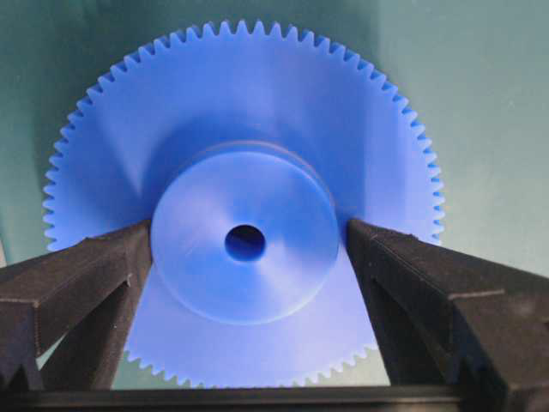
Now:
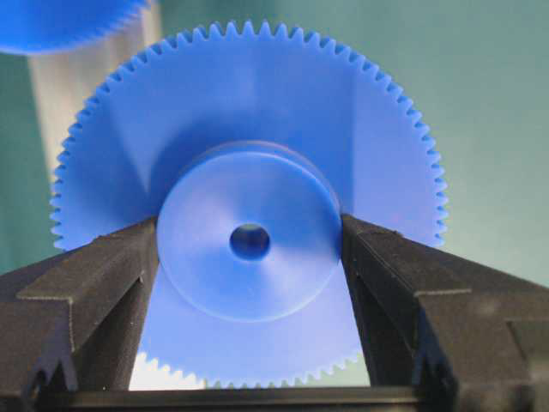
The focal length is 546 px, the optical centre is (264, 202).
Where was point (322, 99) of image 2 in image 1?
out of view
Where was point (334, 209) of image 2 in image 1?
moved
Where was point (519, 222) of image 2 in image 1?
hidden
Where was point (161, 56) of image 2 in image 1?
moved
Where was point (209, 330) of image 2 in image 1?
out of view
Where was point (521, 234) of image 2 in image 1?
hidden
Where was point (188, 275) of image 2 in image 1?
moved
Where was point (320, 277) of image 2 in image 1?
moved
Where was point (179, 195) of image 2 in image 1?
moved
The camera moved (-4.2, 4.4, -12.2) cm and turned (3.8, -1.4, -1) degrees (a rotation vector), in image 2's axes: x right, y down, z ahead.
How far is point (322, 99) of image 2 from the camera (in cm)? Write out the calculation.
In image 1: out of view, so can't triangulate
Estimated depth ≈ 16.2 cm
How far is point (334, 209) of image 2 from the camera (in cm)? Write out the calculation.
In image 1: it moved, so can't triangulate
Estimated depth ≈ 15.3 cm
